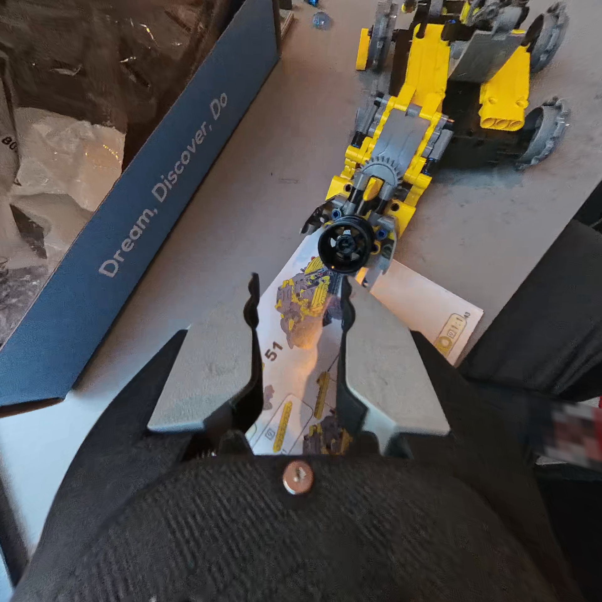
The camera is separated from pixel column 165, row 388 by 0.072 m.
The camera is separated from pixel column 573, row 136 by 0.188 m.
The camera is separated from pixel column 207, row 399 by 0.069 m.
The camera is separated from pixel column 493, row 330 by 0.272 m.
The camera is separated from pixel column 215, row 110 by 0.177 m.
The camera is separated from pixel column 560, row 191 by 0.179 m.
